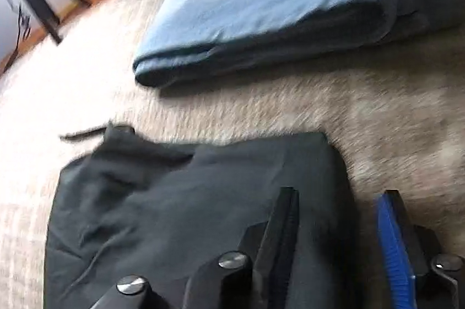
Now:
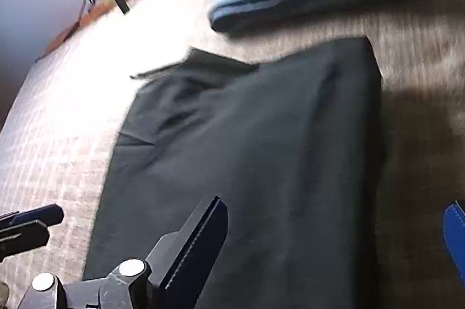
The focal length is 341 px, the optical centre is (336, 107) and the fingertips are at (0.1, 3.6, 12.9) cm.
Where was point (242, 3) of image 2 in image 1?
[169, 54]
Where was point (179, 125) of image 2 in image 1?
[104, 240]
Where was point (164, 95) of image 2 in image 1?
[84, 195]
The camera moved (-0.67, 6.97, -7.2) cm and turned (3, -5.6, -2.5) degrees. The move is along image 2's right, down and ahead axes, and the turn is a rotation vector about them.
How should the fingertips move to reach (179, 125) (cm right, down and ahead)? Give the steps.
Match in image 1: (104, 240)
Lens distortion: too large to triangulate
Depth by eye: about 24.3 cm
Right of the camera: about -12.1 cm
Down from the camera: about 1.4 cm
Offset = (right, down, depth) - fingertips = (-12.1, 1.4, 24.3) - (0.1, 3.6, 12.9) = (-12.2, -2.2, 11.4) cm
Between the fingers? no
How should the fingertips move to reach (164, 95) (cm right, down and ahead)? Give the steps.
Match in image 1: (84, 195)
Lens distortion: too large to triangulate
Depth by eye: about 26.4 cm
Right of the camera: about -14.7 cm
Down from the camera: about -1.0 cm
Offset = (right, down, depth) - fingertips = (-14.7, -1.0, 26.4) - (0.1, 3.6, 12.9) = (-14.8, -4.6, 13.5) cm
Between the fingers? no
